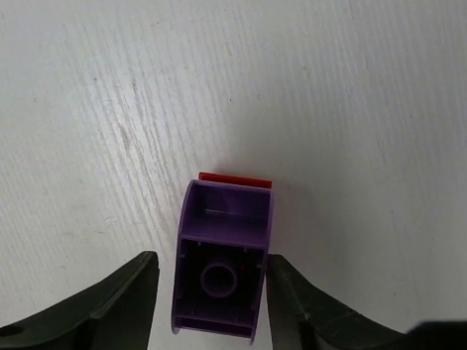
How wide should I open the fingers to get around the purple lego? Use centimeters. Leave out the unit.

3.1

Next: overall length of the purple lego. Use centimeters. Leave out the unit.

5.6

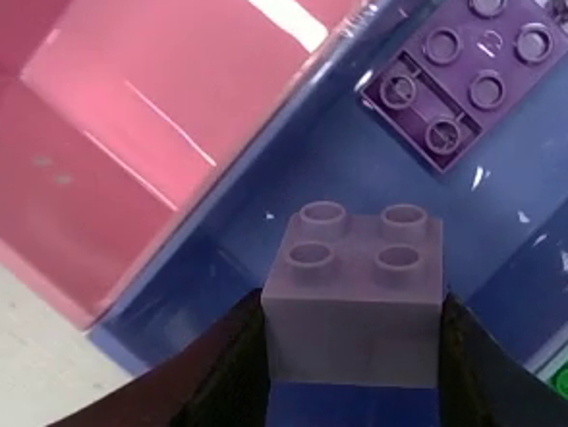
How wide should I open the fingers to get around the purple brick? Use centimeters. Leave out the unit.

3.1

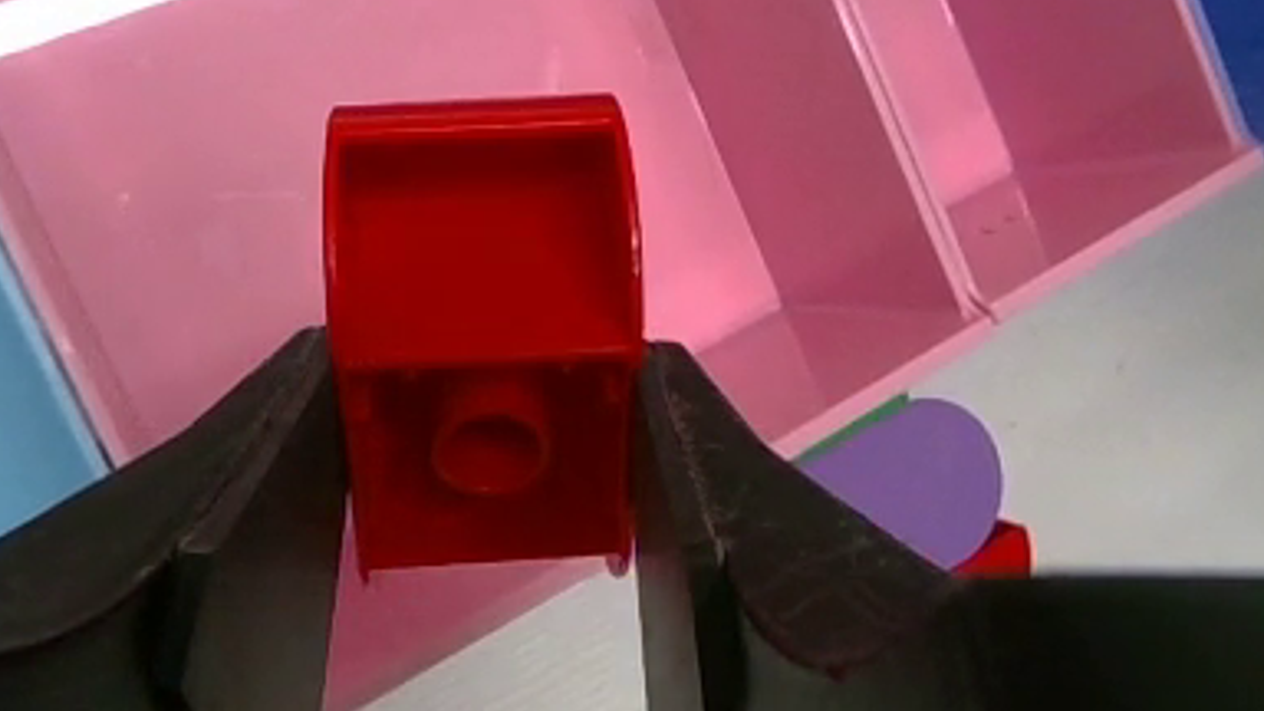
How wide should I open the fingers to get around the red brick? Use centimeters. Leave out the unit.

3.3

